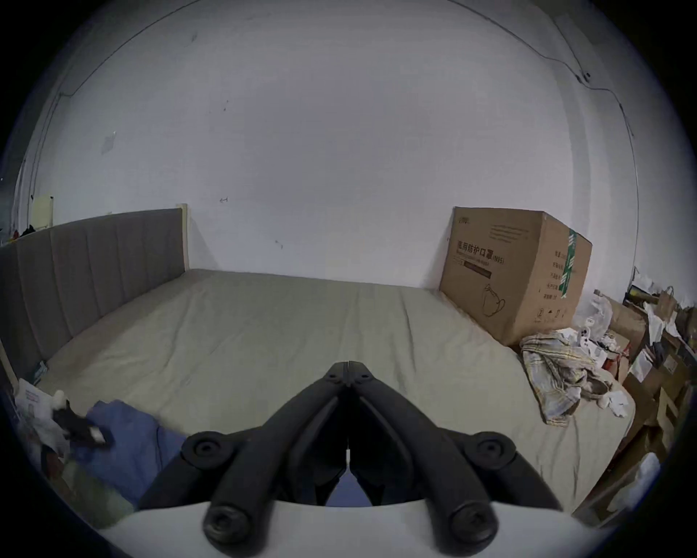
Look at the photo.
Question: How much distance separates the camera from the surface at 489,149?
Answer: Relative to the camera, the surface at 489,149 sits at a depth of 91.0 centimeters.

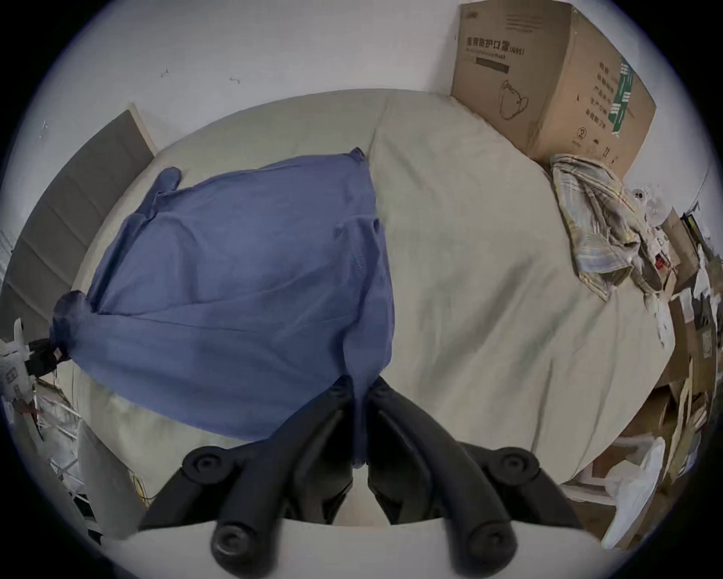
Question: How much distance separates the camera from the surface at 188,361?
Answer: Relative to the camera, the surface at 188,361 sits at a depth of 16.2 centimeters.

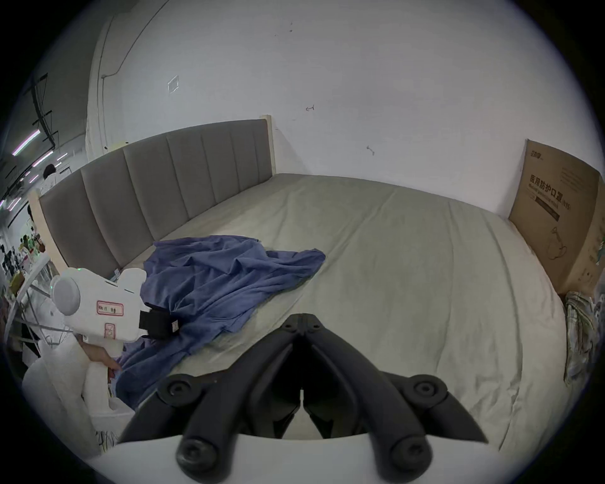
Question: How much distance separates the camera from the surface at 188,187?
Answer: Relative to the camera, the surface at 188,187 sits at a depth of 57.5 centimeters.

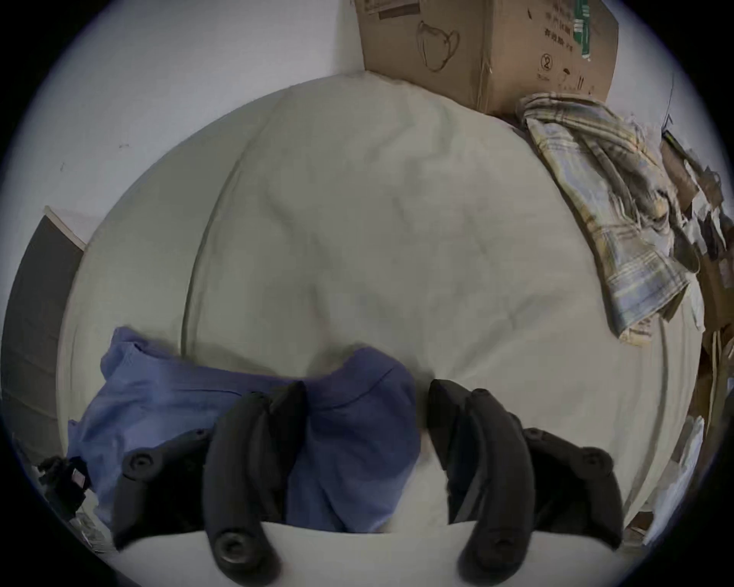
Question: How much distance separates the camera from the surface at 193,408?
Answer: Relative to the camera, the surface at 193,408 sits at a depth of 10.2 centimeters.

